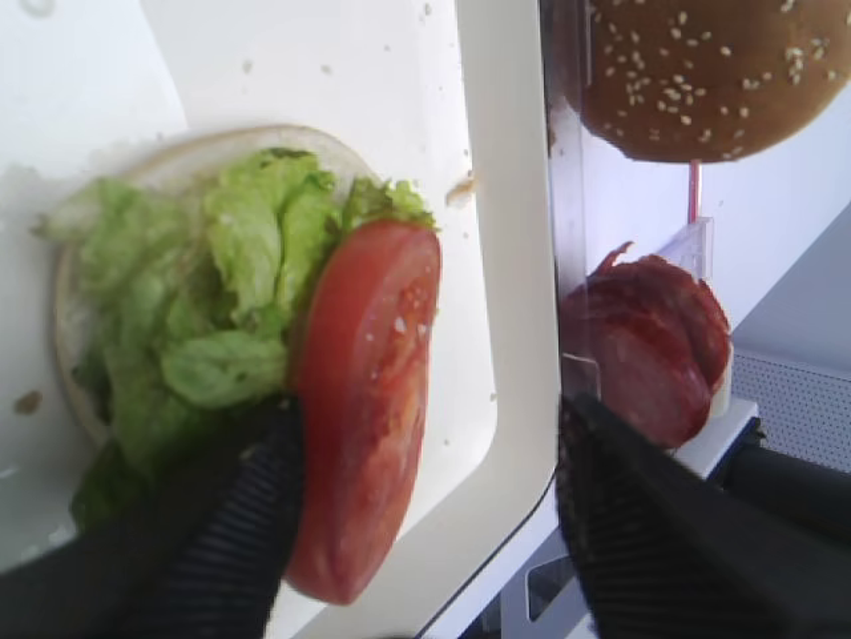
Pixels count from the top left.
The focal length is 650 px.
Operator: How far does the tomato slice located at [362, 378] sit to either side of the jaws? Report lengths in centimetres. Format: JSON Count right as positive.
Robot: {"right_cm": -1.4}
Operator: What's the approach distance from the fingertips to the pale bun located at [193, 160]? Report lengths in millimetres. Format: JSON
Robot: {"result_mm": 29}
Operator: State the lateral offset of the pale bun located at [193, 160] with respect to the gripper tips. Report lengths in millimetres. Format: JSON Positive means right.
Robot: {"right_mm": -48}
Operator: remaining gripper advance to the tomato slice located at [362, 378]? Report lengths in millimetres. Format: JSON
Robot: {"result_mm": 16}
